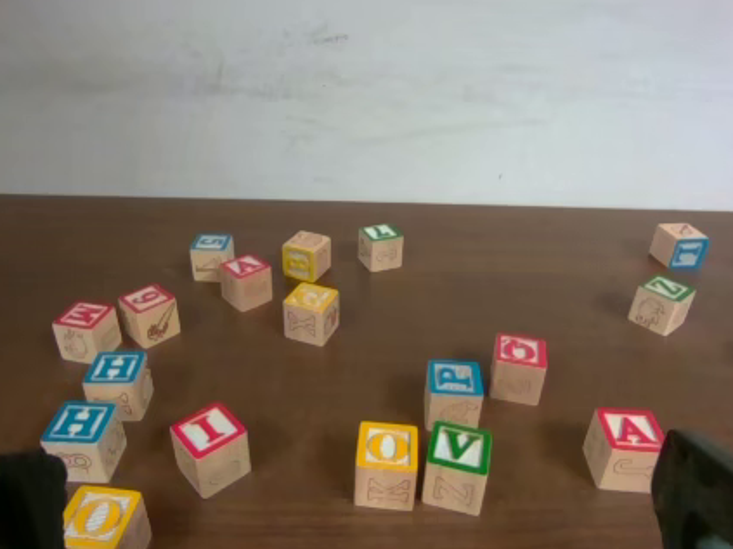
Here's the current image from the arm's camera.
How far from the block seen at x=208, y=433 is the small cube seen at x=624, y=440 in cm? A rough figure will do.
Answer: Around 21 cm
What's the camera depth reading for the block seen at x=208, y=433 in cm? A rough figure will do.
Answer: Around 29 cm
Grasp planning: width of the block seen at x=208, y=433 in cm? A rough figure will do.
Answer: Around 4 cm
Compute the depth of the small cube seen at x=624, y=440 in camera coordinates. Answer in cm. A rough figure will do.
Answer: Around 29 cm
